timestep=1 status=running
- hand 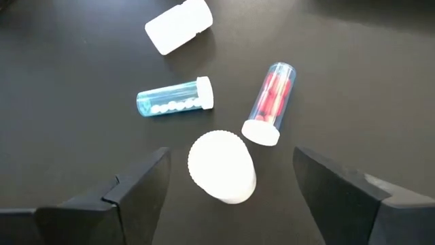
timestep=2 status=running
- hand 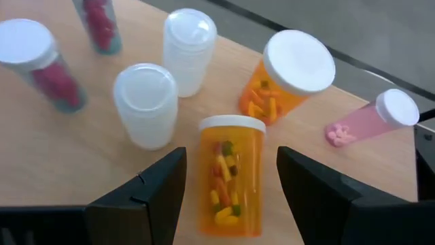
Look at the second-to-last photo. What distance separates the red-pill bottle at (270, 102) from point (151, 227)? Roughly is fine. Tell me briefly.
Just about 12 centimeters.

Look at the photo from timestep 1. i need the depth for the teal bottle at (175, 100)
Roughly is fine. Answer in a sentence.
The teal bottle at (175, 100) sits about 19 centimeters away.

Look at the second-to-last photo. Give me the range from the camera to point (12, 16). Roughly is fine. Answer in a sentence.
I'd say 34 centimeters.

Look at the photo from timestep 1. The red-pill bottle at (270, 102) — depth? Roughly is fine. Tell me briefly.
Somewhere near 16 centimeters.

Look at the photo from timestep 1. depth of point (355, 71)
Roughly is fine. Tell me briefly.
18 centimeters.

